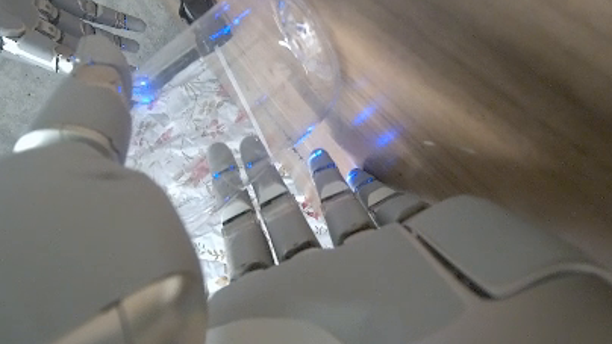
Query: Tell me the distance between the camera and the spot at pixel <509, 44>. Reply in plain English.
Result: The camera is separated from the spot at pixel <509, 44> by 6.9 centimeters.
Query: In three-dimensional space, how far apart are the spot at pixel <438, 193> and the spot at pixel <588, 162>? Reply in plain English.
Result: The real-world distance between the spot at pixel <438, 193> and the spot at pixel <588, 162> is approximately 6.8 centimeters.
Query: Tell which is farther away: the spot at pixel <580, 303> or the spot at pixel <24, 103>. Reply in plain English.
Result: When the spot at pixel <580, 303> and the spot at pixel <24, 103> are compared by camera distance, the farther is the spot at pixel <24, 103>.
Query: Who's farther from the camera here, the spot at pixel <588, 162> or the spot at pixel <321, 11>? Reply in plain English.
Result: Of the spot at pixel <588, 162> and the spot at pixel <321, 11>, the one farther from the camera is the spot at pixel <321, 11>.
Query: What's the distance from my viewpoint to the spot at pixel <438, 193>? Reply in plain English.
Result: The distance between the camera and the spot at pixel <438, 193> comes out to 13.7 centimeters.
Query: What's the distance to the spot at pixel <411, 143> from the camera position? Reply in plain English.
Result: The range from the camera to the spot at pixel <411, 143> is 13.1 centimeters.
